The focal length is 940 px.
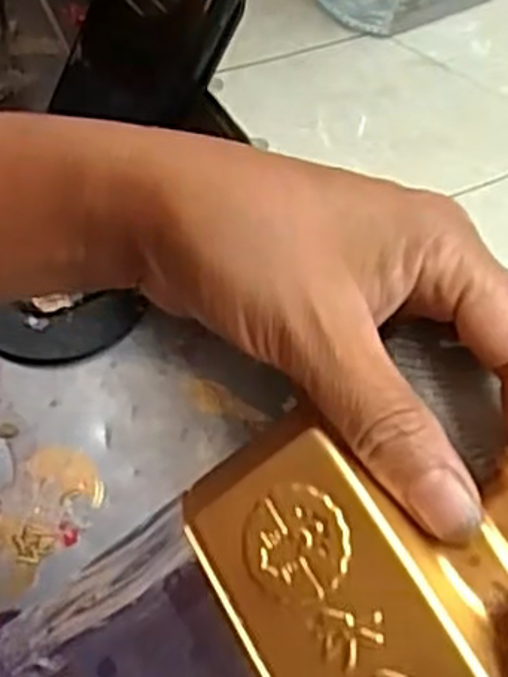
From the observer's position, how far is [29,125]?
26.3cm

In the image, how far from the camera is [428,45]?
40.1 cm

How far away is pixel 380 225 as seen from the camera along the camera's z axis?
246 millimetres

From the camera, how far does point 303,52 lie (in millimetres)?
392

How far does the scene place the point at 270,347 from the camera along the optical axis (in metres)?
0.243

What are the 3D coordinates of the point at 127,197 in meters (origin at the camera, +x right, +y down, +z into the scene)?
(-0.034, -0.038, 0.246)

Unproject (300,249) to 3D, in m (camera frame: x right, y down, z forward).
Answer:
(0.012, -0.023, 0.239)

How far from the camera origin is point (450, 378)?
10.78 inches

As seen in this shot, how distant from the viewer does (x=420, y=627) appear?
230 mm

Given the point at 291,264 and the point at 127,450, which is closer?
the point at 291,264

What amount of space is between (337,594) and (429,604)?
0.021 m

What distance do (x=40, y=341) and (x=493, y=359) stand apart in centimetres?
24.5

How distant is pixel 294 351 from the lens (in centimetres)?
23.9

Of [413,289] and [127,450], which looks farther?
[127,450]

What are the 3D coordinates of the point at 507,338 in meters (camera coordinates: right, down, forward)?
(0.064, -0.001, 0.246)

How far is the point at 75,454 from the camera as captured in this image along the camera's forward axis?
41.9cm

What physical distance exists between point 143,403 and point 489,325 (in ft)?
0.724

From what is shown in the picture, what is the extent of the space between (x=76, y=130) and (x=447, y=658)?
0.162m

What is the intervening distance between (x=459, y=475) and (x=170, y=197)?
0.323ft

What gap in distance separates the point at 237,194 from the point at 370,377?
5.7 centimetres
